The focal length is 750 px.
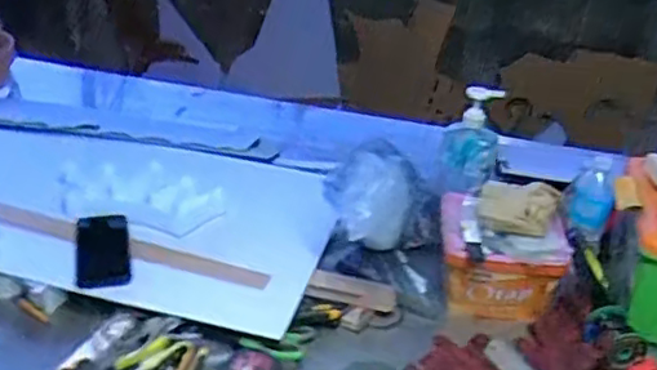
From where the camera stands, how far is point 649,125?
2.318 meters

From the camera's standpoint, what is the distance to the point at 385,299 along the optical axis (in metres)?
1.166

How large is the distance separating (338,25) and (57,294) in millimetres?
1510

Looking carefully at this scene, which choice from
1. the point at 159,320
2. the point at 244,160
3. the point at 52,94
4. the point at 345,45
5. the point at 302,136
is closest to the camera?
the point at 159,320

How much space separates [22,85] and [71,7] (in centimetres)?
74.1

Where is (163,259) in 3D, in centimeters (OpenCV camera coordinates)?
(-24.9, 11.3, 112.4)

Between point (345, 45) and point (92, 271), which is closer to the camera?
point (92, 271)

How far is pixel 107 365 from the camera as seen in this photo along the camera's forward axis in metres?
0.942

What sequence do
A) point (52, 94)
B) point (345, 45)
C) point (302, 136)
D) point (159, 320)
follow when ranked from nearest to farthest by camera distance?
point (159, 320), point (302, 136), point (52, 94), point (345, 45)

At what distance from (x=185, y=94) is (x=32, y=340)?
2.921 feet

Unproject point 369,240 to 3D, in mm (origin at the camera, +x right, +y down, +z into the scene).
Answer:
(57, 76, 1025)

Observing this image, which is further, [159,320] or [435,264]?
[435,264]

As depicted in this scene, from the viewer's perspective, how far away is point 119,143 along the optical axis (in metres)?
1.485

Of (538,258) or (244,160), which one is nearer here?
(538,258)

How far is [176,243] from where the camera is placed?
45.92 inches

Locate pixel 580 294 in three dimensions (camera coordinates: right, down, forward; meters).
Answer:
(0.377, 0.164, 1.109)

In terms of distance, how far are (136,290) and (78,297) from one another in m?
0.084

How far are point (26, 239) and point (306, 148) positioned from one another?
64.9cm

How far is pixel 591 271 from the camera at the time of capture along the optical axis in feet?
3.831

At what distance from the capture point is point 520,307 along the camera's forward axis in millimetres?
1136

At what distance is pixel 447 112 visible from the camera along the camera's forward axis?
2.507 meters

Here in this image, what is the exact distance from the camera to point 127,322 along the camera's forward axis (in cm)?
104.5

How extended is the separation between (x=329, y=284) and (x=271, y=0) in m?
1.442
